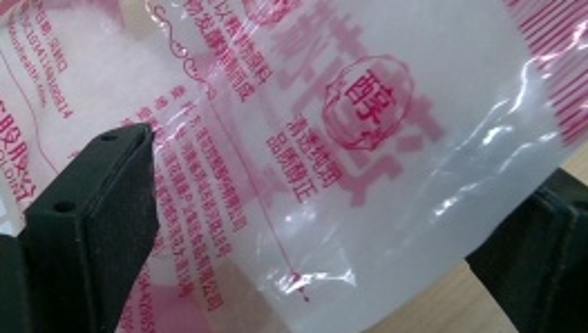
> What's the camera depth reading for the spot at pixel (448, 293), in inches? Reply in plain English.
The image puts the spot at pixel (448, 293) at a depth of 5.3 in.
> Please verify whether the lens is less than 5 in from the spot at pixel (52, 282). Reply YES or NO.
YES
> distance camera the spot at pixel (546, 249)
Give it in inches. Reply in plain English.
The distance from the camera to the spot at pixel (546, 249) is 2.9 in.
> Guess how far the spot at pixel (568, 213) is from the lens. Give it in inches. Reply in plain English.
From the viewpoint of this photo, the spot at pixel (568, 213) is 2.8 in away.
